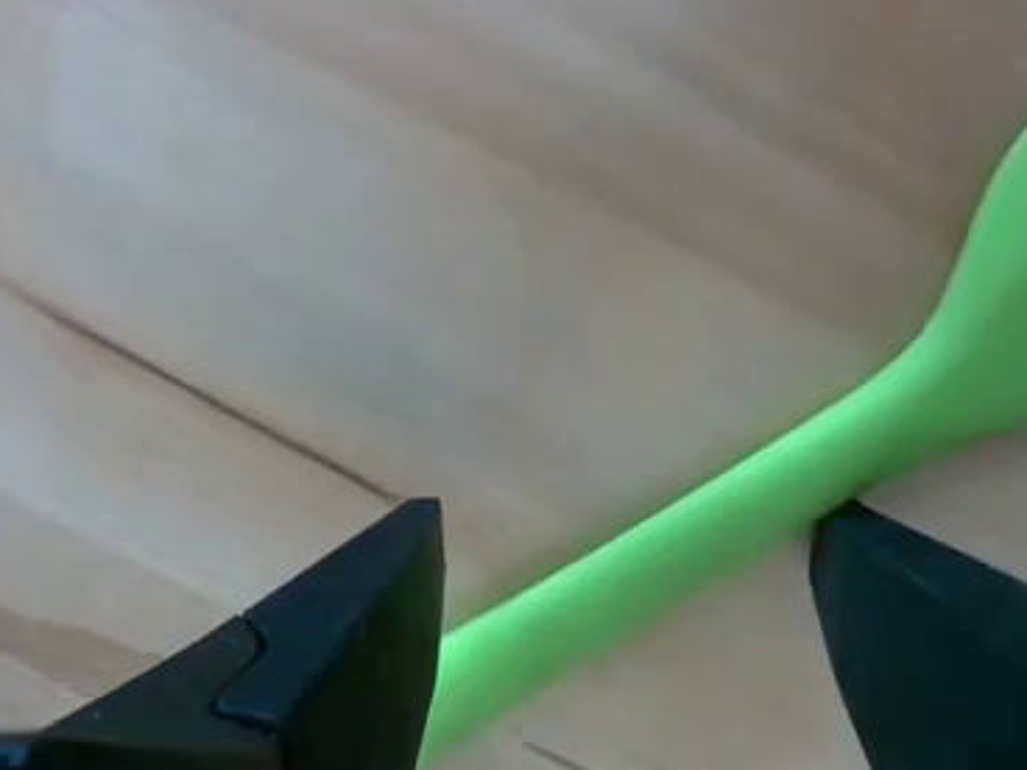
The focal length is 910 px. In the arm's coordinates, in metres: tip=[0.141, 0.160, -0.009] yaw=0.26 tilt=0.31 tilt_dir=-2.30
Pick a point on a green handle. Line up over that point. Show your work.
Green handle: at (743, 511)
Where the gripper would land: (652, 543)
Gap right in the image ≈ 0.011 m
Gap up in the image ≈ 0.009 m
Image right, in the arm's axes = (cos(yaw), sin(yaw)) = (cos(0.26), sin(0.26)) = (0.966, 0.257)
Image up, in the arm's axes = (-sin(yaw), cos(yaw)) = (-0.257, 0.966)
Move = gap right * image right + gap up * image up = 0.011 * (0.966, 0.257) + 0.009 * (-0.257, 0.966) = (0.008, 0.012) m
New position = tip + move = (0.141, 0.160) + (0.008, 0.012) = (0.149, 0.172) m
Distance to move = sqrt(0.008^2 + 0.012^2) = 0.014 m
Already lined up (within 0.02 m)? 0.014 < 0.02, so yes
